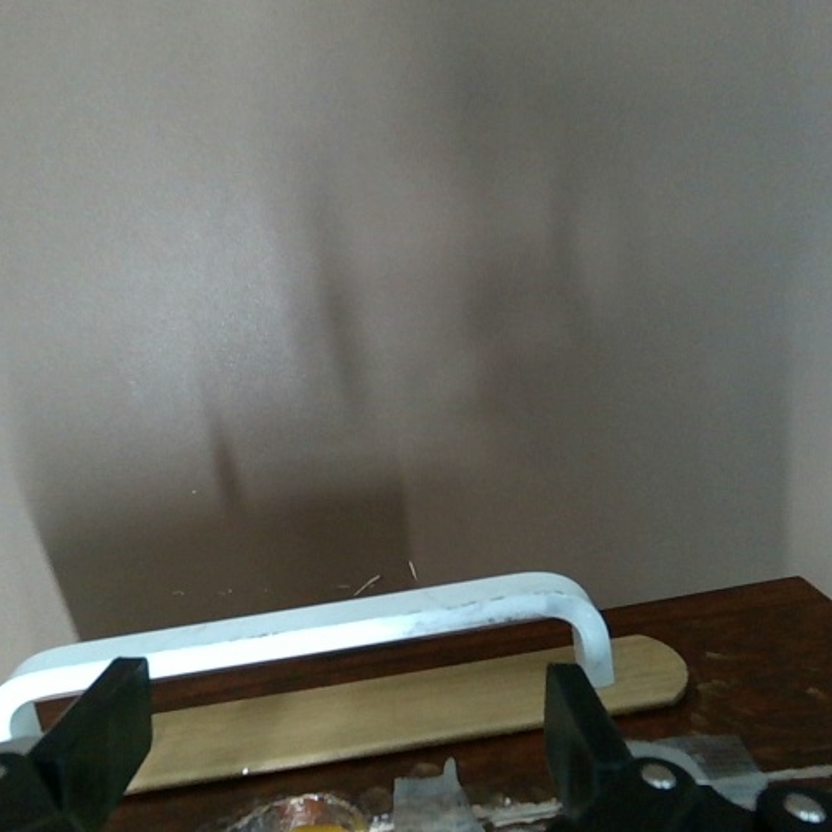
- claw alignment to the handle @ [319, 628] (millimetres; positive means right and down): (-8, -10)
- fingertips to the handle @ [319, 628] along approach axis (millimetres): 6
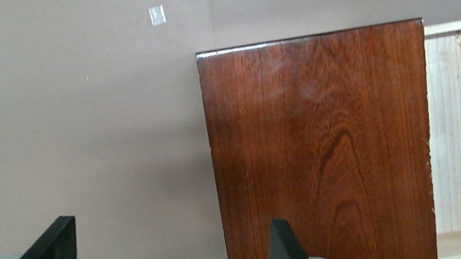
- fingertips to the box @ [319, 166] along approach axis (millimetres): 220
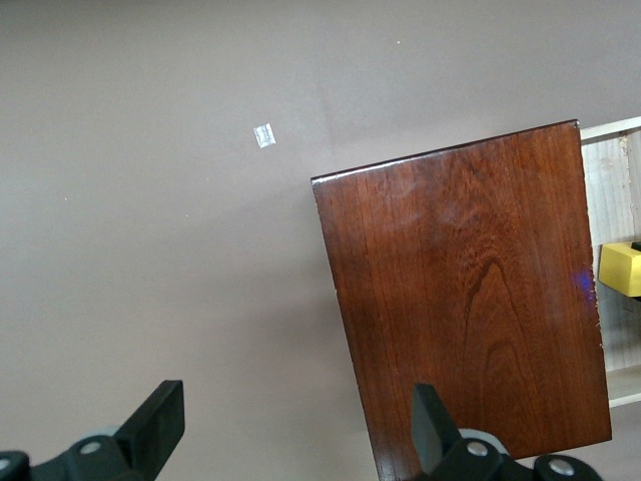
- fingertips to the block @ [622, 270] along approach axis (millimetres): 274
